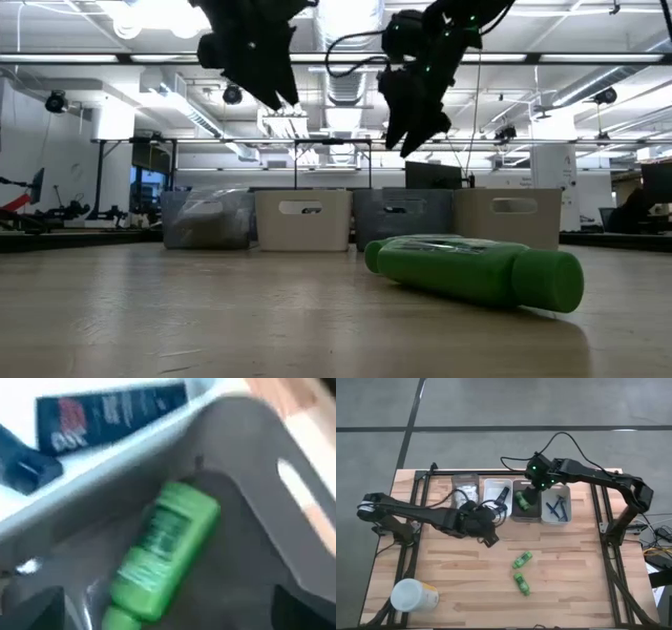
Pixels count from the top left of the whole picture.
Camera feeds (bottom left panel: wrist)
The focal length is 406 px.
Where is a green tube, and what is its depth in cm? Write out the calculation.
Location: (160, 559)
Edge pixels: (130, 549), (181, 579)
Size in the image = sqrt((181 - 130)**2 + (579 - 549)**2) = 59 px
Actual size ~ 3.5 cm
Depth = focal length * actual size / size in the image = 406 * 3.5 / 59 = 24.1 cm
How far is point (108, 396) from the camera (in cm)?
25.8
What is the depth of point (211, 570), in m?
0.26
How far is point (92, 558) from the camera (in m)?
0.27
